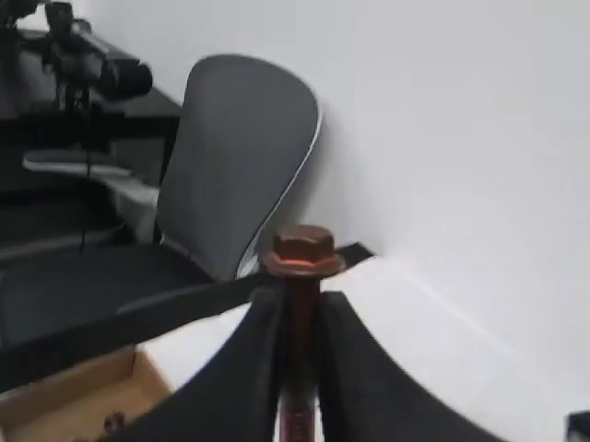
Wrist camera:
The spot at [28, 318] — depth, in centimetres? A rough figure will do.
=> 100
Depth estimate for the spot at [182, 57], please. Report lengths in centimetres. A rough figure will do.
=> 142
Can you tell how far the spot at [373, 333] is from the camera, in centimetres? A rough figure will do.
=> 70
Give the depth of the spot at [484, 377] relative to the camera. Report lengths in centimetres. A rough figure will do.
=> 67
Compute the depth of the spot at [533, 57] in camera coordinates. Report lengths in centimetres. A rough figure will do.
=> 64
